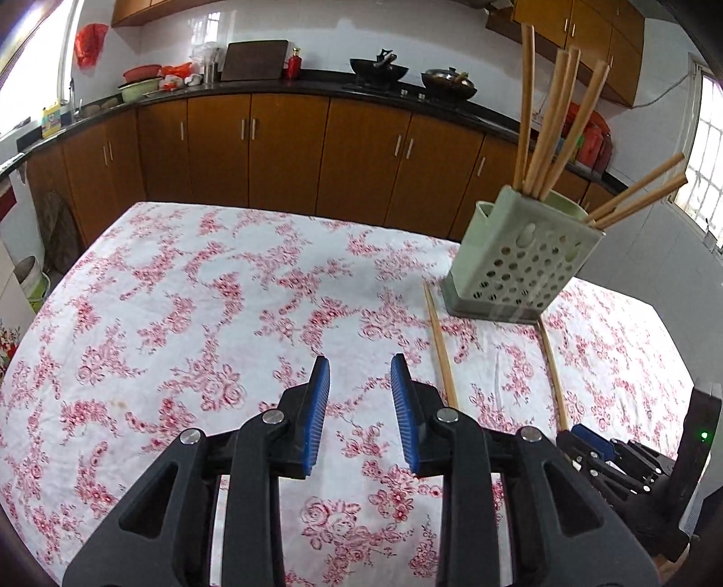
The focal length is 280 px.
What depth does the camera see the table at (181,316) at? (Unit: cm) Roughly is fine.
21 cm

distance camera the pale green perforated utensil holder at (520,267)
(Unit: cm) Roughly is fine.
23 cm

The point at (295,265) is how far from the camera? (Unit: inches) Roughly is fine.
11 in

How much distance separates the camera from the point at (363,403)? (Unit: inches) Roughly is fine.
7 in

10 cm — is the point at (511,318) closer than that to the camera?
no

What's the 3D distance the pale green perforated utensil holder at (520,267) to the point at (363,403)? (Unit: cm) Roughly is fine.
18 cm

